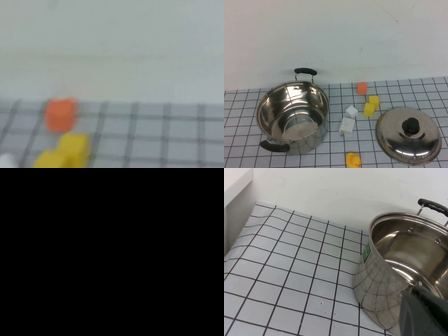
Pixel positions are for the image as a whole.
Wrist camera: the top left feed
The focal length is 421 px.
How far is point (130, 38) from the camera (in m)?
0.60
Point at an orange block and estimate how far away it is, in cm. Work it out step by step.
Position in the image: (60, 114)
Opposite edges: (60, 99), (60, 132)
Apparent size = 132 − 99 = 33 px
Physical size ≈ 5.1 cm
Depth = focal length × physical size / apparent size = 421 × 5.1 / 33 = 65.1 cm
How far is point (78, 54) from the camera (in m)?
0.63
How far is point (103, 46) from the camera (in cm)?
61.4
